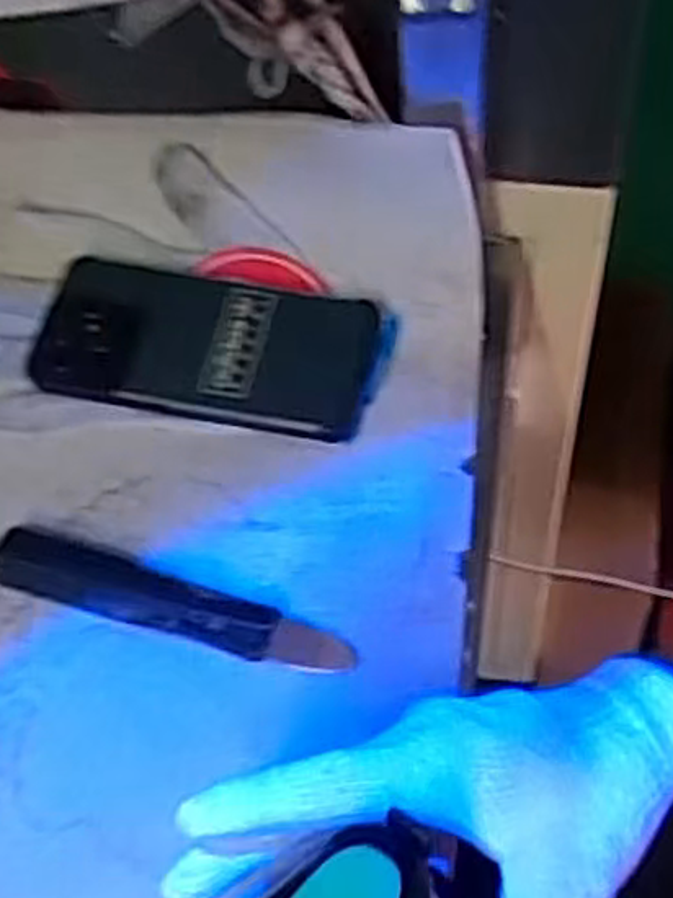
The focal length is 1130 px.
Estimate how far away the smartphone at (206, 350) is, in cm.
56.6
